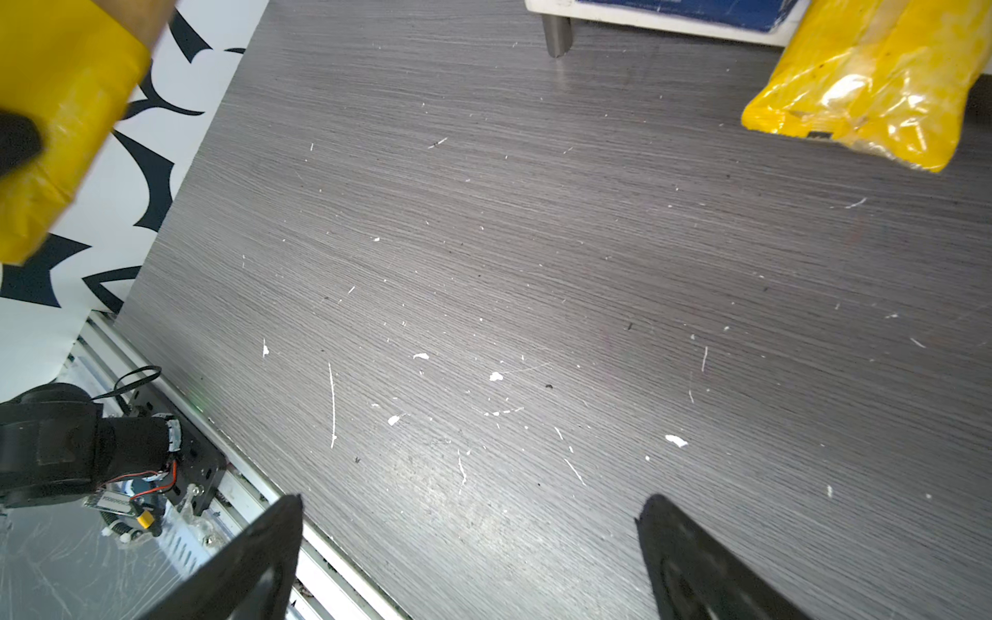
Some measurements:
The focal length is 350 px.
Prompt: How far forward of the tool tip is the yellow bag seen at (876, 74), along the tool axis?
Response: 132 mm

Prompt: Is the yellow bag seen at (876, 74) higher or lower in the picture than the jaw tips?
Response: higher

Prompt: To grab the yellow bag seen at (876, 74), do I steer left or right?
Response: right

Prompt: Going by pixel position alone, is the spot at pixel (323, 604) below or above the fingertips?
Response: below

